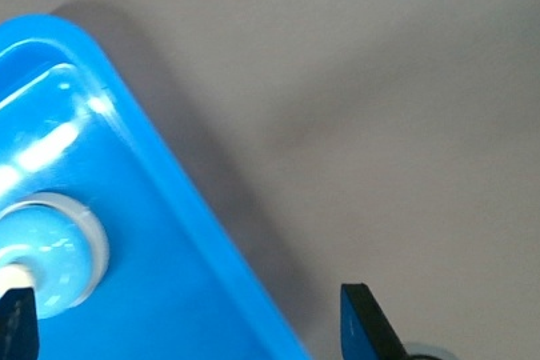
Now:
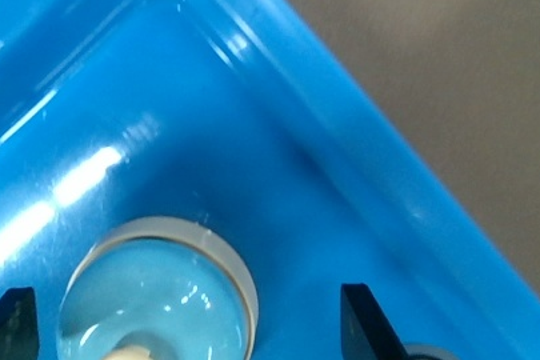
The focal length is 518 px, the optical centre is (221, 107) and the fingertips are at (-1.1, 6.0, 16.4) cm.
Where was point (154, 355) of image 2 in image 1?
[32, 270]
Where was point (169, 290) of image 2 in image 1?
[48, 236]
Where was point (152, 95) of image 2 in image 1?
[53, 122]
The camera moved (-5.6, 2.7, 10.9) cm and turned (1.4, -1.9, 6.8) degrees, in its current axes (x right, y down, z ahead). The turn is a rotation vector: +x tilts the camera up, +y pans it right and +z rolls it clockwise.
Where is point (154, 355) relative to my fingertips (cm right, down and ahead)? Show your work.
Same point in image 1: (32, 270)
Lens distortion: small
Corrected for the turn = (32, 270) rotated by (-1.4, 1.9, -6.8) degrees = (71, 302)
Parallax in x = 71 - 154 = -83 px
Pixels from centre = 71 - 221 = -150 px
Depth = (focal length · move right - pixels from centre · move ahead) / parallax = (518 · (-5.6) - (-150) · 10.9) / (-83) = (-2900.8 - (-1635)) / (-83) = -1265.8 / (-83) = 15.3 cm
Right of the camera = (x - centre x) · depth / focal length = (154 - 221) · 15.3 / 518 = -2.0 cm
Down from the camera = (y - centre y) · depth / focal length = (355 - 107) · 15.3 / 518 = 7.3 cm
Offset = (right, down, depth) - fingertips = (-2.0, 7.3, 15.3) - (-1.1, 6.0, 16.4) = (-0.9, 1.3, -1.1) cm
Between the fingers? maybe
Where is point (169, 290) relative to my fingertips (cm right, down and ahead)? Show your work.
Same point in image 1: (48, 236)
Lens distortion: small
Corrected for the turn = (48, 236) rotated by (-1.4, 1.9, -6.8) degrees = (83, 267)
Parallax in x = 83 - 169 = -86 px
Pixels from centre = 83 - 221 = -138 px
Depth = (focal length · move right - pixels from centre · move ahead) / parallax = (518 · (-5.6) - (-138) · 10.9) / (-86) = (-2900.8 - (-1504.2)) / (-86) = -1396.6 / (-86) = 16.2 cm
Right of the camera = (x - centre x) · depth / focal length = (169 - 221) · 16.2 / 518 = -1.6 cm
Down from the camera = (y - centre y) · depth / focal length = (290 - 107) · 16.2 / 518 = 5.7 cm
Offset = (right, down, depth) - fingertips = (-1.6, 5.7, 16.2) - (-1.1, 6.0, 16.4) = (-0.5, -0.3, -0.2) cm
Between the fingers? yes
